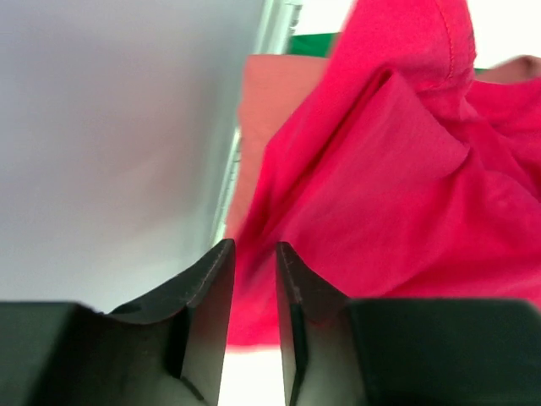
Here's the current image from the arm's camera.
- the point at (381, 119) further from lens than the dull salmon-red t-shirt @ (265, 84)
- no
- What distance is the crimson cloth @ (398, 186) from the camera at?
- 18.6 cm
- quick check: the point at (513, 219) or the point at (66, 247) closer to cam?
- the point at (513, 219)
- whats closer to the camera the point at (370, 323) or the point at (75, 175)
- the point at (370, 323)
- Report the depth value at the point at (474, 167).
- 19.5 cm
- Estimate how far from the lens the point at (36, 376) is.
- 2.9 cm
